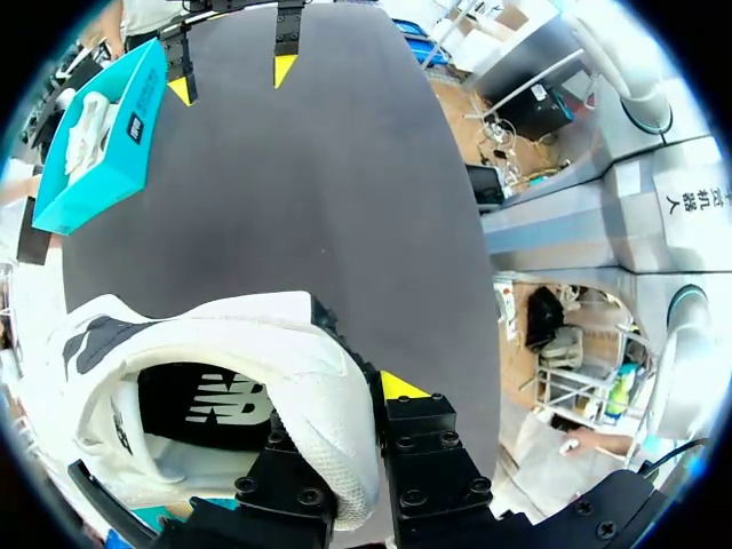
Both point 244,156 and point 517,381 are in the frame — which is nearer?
point 244,156

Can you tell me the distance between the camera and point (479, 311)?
0.449 m

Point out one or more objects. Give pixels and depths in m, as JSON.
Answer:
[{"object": "shoe", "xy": [230, 356], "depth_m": 0.071}]

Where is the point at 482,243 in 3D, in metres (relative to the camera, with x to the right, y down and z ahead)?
(0.243, -0.076, 0.454)

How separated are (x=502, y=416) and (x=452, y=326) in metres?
0.621

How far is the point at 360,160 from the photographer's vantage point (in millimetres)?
391

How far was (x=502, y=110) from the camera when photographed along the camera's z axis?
1.358m

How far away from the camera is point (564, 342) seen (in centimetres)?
129.9

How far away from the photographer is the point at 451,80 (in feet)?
4.545

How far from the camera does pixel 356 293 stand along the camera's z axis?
38.5 cm

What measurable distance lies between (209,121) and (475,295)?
2.055 ft

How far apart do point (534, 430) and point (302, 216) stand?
0.982 metres

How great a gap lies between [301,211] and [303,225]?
0.082 feet

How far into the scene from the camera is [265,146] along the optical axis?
13.71 inches

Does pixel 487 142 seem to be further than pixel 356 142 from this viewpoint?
Yes

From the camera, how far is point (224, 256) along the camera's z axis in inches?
13.07

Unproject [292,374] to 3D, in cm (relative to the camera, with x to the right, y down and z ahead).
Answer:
(-2.2, 2.9, 6.9)

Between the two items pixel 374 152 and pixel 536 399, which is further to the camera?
pixel 536 399
